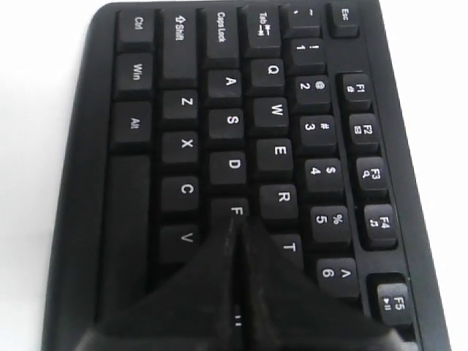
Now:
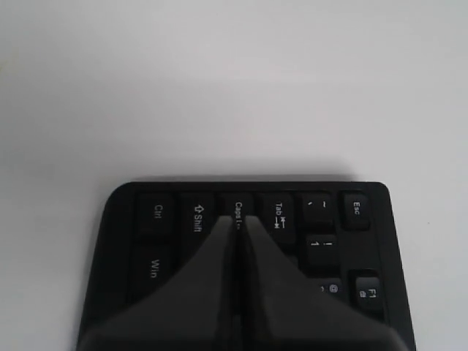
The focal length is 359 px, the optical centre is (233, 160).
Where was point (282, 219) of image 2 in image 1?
[267, 26]
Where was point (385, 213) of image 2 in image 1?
[376, 21]
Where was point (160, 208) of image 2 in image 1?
[141, 20]
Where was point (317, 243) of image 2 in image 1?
[303, 46]
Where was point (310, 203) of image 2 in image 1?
[296, 12]
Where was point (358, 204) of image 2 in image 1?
[347, 10]
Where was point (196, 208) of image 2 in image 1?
[177, 19]
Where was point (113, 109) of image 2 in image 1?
out of view
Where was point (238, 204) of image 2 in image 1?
[220, 14]
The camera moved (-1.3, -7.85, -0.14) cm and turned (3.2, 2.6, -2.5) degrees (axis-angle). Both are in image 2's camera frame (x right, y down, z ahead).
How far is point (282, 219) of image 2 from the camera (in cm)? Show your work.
In image 1: (267, 26)
Lens distortion: small
Without the rotation = (267, 26) rotated by (-3.2, -2.6, 2.5) degrees = (255, 50)
Shift in y = 50 - 219 = -169 px
Pixels from centre = 50 - 160 = -110 px
Depth = (focal length * move down - pixels from centre * move ahead) / shift = (359 * (-7.85) - (-110) * (-0.14)) / (-169) = (-2818.15 - 15.4) / (-169) = -2833.55 / (-169) = 16.8 cm
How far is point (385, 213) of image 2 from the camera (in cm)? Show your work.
In image 1: (376, 21)
Lens distortion: small
Without the rotation = (376, 21) rotated by (-3.2, -2.6, 2.5) degrees = (360, 51)
Shift in y = 51 - 213 = -162 px
Pixels from centre = 51 - 160 = -109 px
Depth = (focal length * move down - pixels from centre * move ahead) / shift = (359 * (-7.85) - (-109) * (-0.14)) / (-162) = (-2818.15 - 15.26) / (-162) = -2833.41 / (-162) = 17.5 cm
